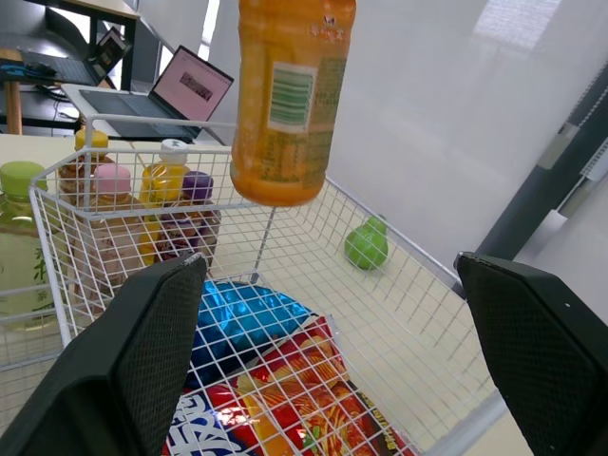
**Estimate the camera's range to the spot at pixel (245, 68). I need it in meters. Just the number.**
0.195

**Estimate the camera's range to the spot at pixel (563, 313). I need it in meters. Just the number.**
0.066

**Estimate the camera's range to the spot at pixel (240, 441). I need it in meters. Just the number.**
0.260

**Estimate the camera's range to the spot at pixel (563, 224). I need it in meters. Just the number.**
0.639

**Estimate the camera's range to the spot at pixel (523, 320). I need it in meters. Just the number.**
0.073

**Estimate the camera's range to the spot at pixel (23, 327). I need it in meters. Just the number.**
0.345

